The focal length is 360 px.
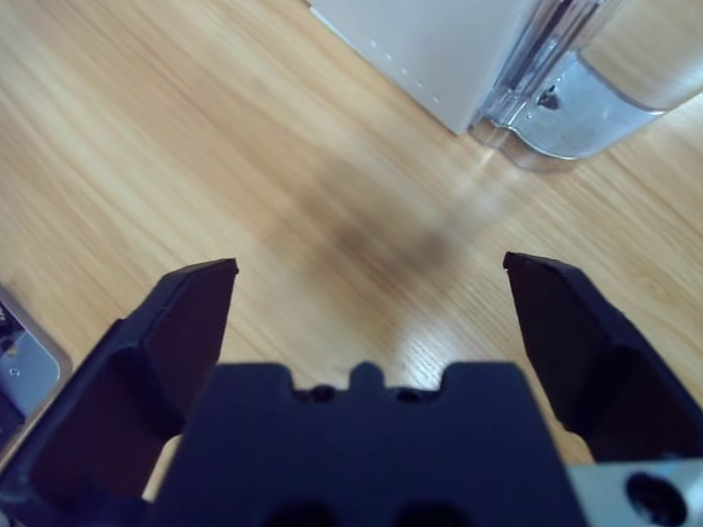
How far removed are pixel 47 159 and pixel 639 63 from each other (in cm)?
32.3

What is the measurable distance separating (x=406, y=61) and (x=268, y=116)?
0.091 meters

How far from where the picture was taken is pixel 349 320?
22.0 cm

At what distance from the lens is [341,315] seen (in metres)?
0.220

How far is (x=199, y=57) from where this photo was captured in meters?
0.241

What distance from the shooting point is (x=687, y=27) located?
0.098m

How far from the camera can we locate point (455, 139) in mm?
222

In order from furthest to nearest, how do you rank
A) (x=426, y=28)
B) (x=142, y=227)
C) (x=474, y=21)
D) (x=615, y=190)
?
(x=142, y=227) > (x=615, y=190) > (x=426, y=28) > (x=474, y=21)

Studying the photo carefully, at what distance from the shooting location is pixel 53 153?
0.801 feet

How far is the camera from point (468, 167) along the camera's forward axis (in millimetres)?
220

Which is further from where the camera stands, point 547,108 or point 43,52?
point 43,52

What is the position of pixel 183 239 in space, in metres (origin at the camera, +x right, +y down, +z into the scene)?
(-0.106, -0.015, 0.232)

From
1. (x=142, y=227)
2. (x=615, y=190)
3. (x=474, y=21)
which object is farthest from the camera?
(x=142, y=227)

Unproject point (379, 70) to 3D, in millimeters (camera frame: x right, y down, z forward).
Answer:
(18, -120, 230)

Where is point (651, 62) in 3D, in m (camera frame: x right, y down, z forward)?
(0.100, -0.068, 0.117)

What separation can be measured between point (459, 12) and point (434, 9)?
0.014m

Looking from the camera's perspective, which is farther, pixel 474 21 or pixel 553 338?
pixel 474 21

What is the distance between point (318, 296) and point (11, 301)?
0.658 feet

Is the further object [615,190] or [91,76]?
[91,76]

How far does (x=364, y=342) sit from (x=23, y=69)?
29.7 centimetres

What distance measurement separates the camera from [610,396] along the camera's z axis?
0.249 feet

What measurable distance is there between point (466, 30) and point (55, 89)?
26.6cm

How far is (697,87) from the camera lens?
121 millimetres
